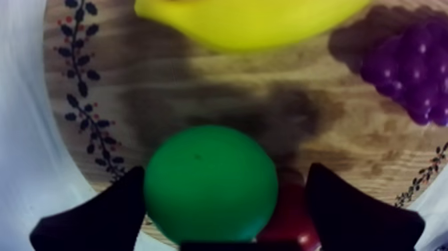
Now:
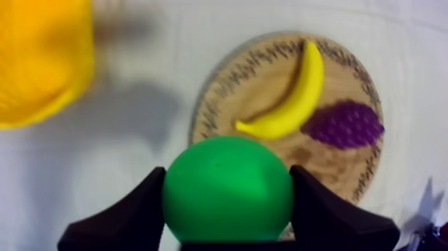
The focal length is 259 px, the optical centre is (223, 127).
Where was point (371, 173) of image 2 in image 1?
[433, 169]
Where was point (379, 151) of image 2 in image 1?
out of view
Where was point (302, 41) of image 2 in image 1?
out of view
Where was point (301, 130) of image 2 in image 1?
[329, 48]
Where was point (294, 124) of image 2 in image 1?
[313, 20]
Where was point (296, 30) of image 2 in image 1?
out of view
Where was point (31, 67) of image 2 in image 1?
out of view
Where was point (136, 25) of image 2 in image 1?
out of view
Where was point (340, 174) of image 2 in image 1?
[385, 162]
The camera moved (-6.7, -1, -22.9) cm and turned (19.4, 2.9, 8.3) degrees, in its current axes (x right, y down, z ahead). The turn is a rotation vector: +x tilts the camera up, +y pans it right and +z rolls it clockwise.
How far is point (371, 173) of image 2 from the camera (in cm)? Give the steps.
Match in image 1: (433, 169)
Lens distortion: too large to triangulate
Depth by eye: about 40.3 cm
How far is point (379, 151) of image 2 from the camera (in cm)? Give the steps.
Match in image 1: out of view, so can't triangulate
Depth by eye: about 40.3 cm
